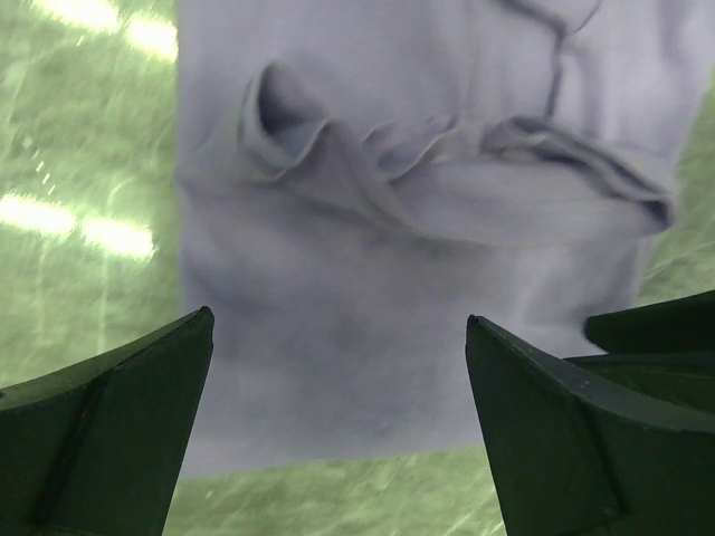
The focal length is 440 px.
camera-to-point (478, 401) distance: 13.4 cm.
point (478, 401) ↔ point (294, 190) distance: 10.9 cm.
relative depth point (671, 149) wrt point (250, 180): 5.6 cm.
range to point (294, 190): 18.3 cm.
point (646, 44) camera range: 21.0 cm.
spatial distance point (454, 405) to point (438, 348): 3.7 cm.
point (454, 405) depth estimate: 23.8 cm.
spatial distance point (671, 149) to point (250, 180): 22.3 cm.
